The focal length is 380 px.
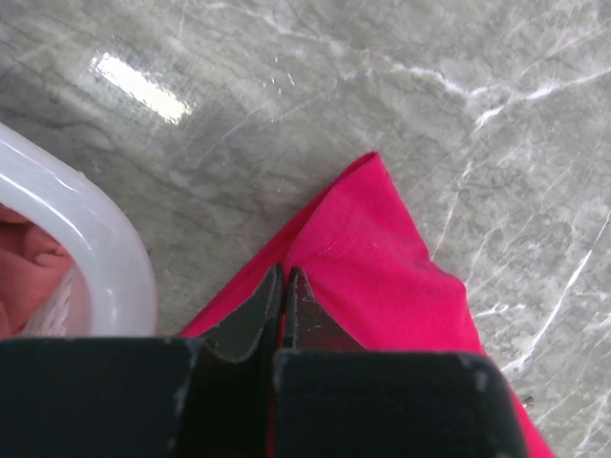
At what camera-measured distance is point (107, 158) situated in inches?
6.67

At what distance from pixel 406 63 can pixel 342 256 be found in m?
0.110

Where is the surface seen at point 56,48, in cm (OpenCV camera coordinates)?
(-10.4, -7.7, 15.5)

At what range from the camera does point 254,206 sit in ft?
0.635

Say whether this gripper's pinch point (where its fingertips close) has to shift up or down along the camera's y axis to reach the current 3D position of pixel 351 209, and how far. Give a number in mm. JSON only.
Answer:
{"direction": "up", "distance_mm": 30}

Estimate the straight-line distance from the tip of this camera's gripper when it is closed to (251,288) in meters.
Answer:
0.054

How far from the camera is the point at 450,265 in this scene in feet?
0.779

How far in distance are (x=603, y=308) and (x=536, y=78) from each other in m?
0.191

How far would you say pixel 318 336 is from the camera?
82 mm

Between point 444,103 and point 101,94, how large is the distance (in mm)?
175

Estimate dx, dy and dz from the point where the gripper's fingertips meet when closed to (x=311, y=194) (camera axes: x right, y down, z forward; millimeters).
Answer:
(10, -38, 51)

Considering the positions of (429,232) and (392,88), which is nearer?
(392,88)

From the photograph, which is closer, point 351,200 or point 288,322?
point 288,322

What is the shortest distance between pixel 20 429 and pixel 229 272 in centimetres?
16.9

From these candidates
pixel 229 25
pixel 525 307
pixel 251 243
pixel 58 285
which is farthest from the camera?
pixel 525 307

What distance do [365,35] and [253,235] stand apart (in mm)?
117

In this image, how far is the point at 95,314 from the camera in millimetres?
83

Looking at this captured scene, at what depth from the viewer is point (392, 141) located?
20.7 cm

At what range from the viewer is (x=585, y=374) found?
0.301m

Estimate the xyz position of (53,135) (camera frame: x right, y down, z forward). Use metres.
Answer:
(-0.109, -0.042, 0.161)

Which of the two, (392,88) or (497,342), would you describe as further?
(497,342)

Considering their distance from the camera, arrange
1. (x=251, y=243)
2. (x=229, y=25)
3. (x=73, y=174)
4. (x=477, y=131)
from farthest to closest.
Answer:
(x=477, y=131), (x=251, y=243), (x=229, y=25), (x=73, y=174)

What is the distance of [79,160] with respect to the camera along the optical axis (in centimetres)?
16.7

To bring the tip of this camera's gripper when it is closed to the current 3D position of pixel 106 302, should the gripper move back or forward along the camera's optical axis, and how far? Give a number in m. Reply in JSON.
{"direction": "back", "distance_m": 0.067}

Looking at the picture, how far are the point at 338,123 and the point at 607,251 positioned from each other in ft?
0.767

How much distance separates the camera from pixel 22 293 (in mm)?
130

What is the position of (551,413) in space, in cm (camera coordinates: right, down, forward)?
(20.1, 14.8, 30.0)
